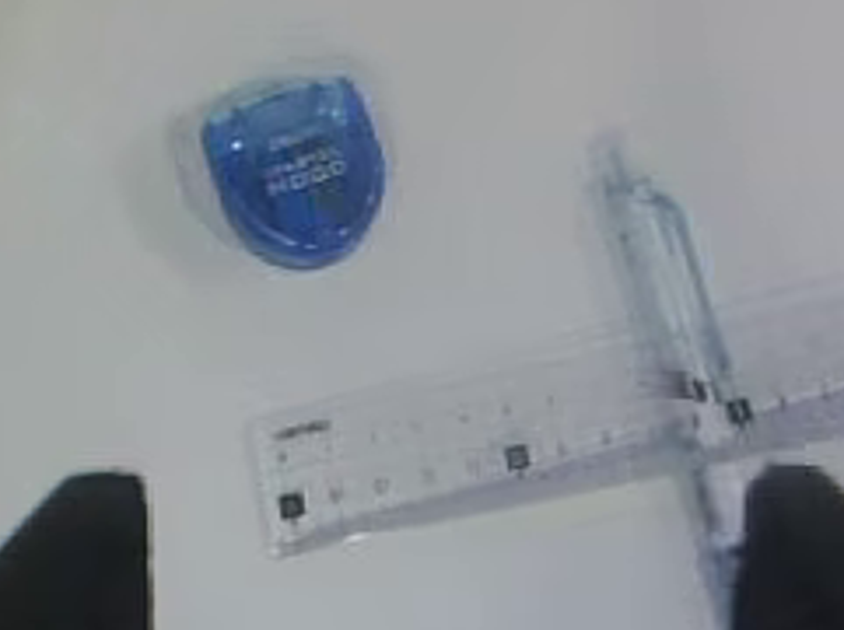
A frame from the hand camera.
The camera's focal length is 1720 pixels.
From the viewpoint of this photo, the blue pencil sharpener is 14.6 in away.
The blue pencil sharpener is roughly 1.4 in across.
